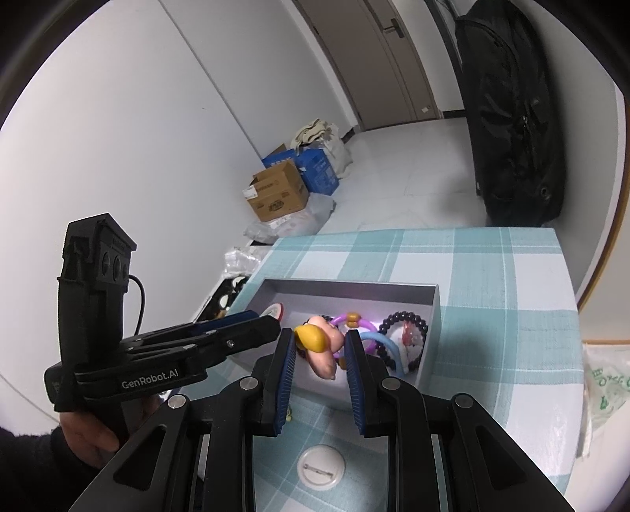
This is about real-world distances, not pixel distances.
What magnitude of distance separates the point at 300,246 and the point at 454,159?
51.38 inches

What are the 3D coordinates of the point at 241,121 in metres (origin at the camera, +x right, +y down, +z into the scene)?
(-0.456, -0.874, 1.146)

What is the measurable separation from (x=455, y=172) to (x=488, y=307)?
1205mm

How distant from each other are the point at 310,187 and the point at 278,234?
362mm

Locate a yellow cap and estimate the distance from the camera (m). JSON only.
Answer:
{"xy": [319, 345], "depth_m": 0.112}

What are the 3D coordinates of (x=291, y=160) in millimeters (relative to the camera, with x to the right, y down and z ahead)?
(-150, -576, 1145)

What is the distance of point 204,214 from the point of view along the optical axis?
3.443 ft

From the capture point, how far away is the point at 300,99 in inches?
60.44

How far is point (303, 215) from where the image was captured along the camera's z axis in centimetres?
115.0

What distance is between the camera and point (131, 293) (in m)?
0.78

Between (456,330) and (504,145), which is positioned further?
(504,145)

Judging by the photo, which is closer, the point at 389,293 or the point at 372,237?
the point at 389,293

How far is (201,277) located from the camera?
1.06m

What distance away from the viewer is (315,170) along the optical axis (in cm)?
127.8

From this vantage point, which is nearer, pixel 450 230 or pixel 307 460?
pixel 307 460

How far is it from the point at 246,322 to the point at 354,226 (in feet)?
3.36

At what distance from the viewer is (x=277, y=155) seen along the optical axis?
1.25 m

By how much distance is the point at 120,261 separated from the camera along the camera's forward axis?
0.14m
